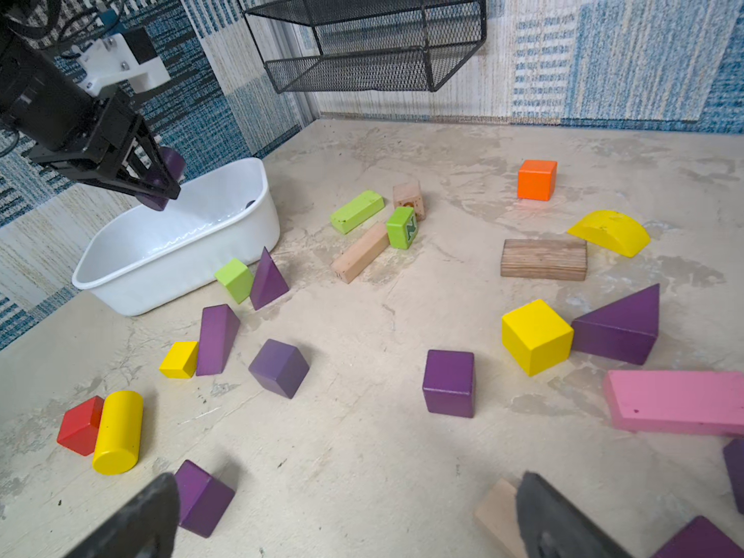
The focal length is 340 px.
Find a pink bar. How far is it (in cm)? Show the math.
Location: (665, 401)
Opposite edges: (686, 432), (687, 371)
Apparent size = √((687 − 686)² + (432 − 371)²) = 61 px
Real size ≈ 3.1 cm
Depth = focal length × real size ÷ apparent size = 340 × 3.1 ÷ 61 = 17.3 cm
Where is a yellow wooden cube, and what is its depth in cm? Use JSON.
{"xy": [536, 334], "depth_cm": 21.7}
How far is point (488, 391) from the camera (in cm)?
23.3
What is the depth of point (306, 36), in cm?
63.5
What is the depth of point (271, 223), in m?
0.41
